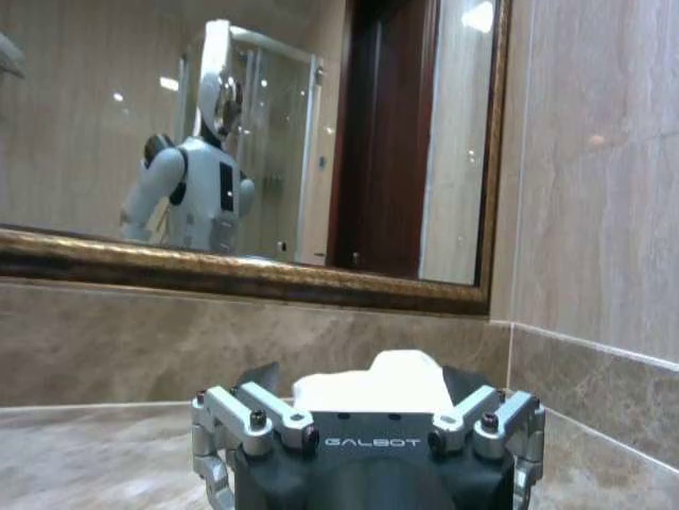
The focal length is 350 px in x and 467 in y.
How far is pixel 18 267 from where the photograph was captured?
0.419m

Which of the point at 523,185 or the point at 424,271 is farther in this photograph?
the point at 424,271

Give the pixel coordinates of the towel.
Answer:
(371, 381)

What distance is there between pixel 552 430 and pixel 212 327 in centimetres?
57.2

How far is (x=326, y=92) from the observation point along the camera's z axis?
1999 millimetres

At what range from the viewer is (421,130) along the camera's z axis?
3.679ft

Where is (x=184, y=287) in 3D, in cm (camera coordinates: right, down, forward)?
(-23.1, 3.0, 49.7)

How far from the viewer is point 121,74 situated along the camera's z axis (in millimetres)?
598

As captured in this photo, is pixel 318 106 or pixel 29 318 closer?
pixel 29 318

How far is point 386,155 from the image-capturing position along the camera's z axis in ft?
4.533

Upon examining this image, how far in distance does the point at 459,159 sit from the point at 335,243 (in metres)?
0.757

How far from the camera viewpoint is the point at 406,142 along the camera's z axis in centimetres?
126.2

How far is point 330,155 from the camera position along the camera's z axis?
1778mm

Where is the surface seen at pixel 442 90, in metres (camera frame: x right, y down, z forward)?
(0.301, -0.388, 1.062)

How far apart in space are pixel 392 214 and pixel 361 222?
22.9 centimetres

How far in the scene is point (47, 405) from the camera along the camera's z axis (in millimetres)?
427

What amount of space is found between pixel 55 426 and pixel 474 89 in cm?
101.3

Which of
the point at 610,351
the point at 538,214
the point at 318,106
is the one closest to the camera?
the point at 610,351
